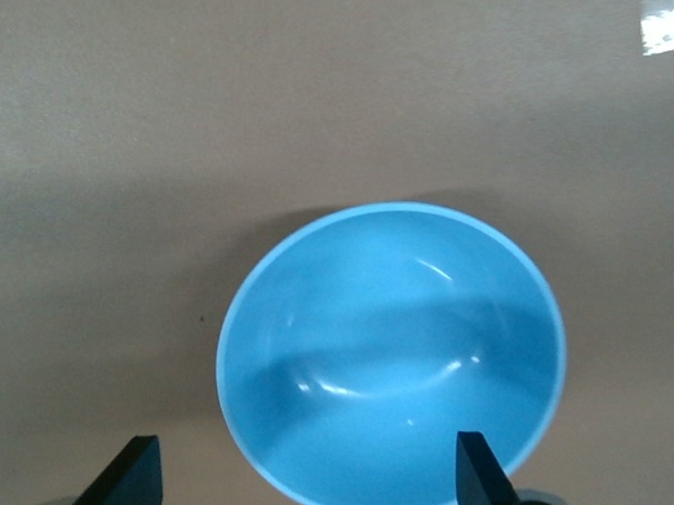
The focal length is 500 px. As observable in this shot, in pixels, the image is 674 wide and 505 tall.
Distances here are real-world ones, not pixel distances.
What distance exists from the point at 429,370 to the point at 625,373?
0.349 feet

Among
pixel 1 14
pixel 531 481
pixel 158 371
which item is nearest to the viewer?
pixel 1 14

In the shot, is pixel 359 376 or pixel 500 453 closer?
pixel 500 453

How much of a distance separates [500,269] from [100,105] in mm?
182

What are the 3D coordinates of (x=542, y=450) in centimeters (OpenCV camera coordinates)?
(11.0, 10.5, 26.3)

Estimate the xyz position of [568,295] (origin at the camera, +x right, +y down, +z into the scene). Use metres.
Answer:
(0.114, 0.021, 0.244)

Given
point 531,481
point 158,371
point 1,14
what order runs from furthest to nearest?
point 531,481 > point 158,371 > point 1,14

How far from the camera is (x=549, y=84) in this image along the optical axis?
0.220 meters

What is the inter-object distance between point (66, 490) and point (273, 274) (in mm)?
173

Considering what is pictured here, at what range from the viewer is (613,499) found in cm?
27.2

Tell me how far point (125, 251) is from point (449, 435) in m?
0.171

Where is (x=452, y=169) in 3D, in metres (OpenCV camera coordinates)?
(0.053, -0.038, 0.227)

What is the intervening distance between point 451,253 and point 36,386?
0.208 m

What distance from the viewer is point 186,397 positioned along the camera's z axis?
24.8 cm

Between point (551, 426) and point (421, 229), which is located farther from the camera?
point (551, 426)

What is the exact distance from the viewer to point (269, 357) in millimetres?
225

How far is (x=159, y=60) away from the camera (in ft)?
0.694

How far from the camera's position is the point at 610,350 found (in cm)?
25.1

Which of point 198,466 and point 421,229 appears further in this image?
point 198,466

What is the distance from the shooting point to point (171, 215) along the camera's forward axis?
0.227 meters

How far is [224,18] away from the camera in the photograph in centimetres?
20.9

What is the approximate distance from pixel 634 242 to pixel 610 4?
0.108m

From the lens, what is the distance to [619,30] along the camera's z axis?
0.216 m
